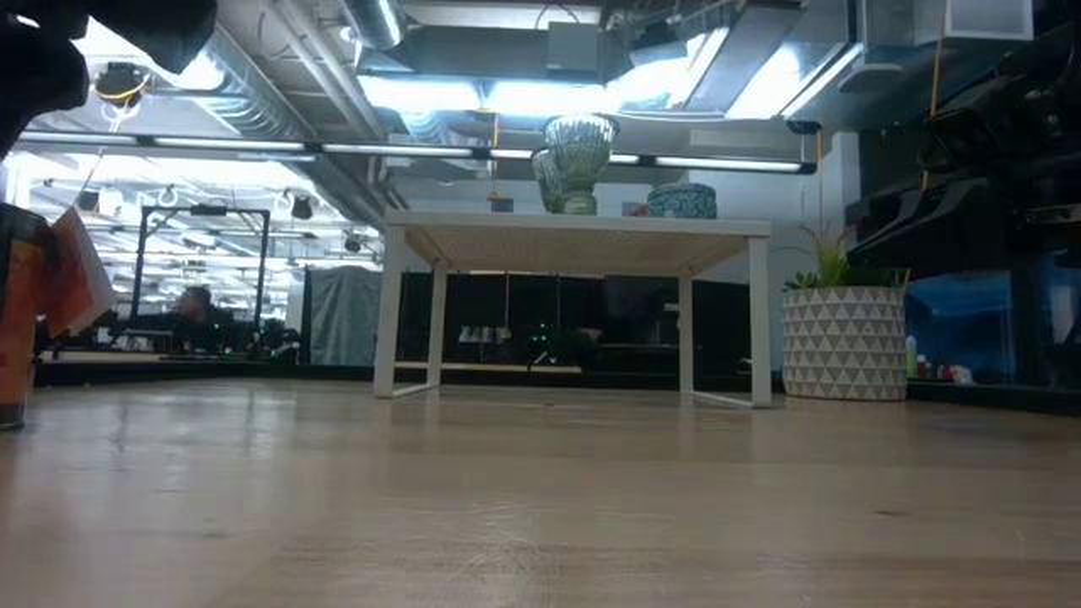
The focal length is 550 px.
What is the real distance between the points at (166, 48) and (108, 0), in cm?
2.8
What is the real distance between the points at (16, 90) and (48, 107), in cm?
1.5
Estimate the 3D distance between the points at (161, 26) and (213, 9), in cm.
2.9
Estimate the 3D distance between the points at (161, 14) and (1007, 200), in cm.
46.9
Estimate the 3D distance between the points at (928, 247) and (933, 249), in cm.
0.3
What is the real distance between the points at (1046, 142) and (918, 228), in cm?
9.3
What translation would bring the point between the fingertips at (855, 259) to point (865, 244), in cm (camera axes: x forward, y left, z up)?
0.5, -1.0, 1.1
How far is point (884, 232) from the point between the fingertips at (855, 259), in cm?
3.1
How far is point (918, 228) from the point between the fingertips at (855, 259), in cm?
3.9
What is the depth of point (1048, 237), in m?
0.35
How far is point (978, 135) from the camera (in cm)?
35.7
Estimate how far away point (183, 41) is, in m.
0.27
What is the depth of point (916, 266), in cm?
35.5
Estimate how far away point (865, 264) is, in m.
0.36
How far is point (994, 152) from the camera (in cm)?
35.6
